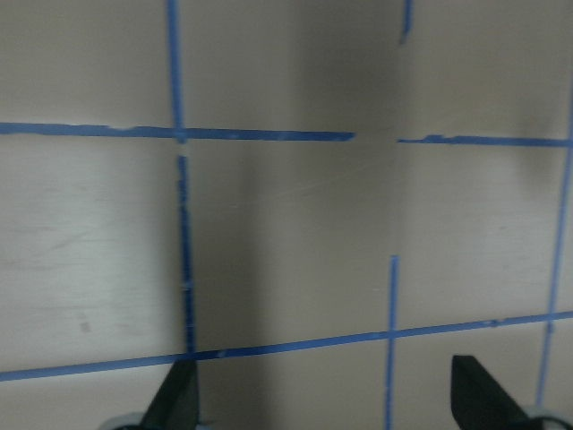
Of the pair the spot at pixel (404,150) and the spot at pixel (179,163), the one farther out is the spot at pixel (404,150).
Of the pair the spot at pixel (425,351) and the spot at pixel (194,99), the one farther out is the spot at pixel (425,351).
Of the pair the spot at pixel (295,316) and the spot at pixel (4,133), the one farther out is the spot at pixel (295,316).
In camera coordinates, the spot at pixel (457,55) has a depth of 18.5 in.
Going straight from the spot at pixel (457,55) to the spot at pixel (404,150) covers 4.9 in.
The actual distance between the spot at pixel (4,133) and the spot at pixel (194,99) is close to 6.7 in.
